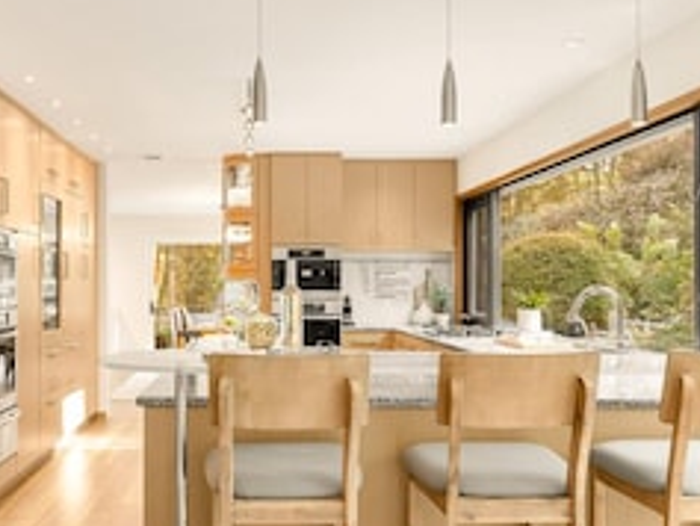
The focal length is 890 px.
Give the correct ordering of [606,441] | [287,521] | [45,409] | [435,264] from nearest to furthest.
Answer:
[287,521]
[606,441]
[45,409]
[435,264]

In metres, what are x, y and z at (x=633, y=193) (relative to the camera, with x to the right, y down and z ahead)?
(1.47, -0.36, 4.91)

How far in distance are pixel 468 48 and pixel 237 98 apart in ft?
5.16

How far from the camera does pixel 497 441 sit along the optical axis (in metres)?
2.77

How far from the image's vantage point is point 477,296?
24.6 feet

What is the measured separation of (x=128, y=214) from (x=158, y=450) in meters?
9.99

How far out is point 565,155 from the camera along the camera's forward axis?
537 cm

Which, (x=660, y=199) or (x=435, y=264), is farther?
(x=435, y=264)

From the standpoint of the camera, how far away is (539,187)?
21.0 feet

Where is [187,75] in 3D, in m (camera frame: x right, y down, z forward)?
(-0.89, -1.00, 4.72)

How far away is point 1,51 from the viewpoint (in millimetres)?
4180

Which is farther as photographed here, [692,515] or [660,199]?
[660,199]

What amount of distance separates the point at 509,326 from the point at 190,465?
448cm

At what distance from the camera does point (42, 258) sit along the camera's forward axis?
5.93 metres

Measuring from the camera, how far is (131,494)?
5.19 metres

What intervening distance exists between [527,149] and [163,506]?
3.99m

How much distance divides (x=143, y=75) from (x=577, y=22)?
7.26 feet

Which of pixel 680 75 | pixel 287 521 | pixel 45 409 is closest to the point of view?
pixel 287 521

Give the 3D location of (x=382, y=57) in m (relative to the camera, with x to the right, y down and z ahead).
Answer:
(0.14, -1.00, 4.43)

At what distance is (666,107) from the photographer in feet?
13.3

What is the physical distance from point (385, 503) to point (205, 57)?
2.52m

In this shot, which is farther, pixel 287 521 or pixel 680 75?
pixel 680 75

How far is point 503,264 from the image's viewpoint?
23.2 feet
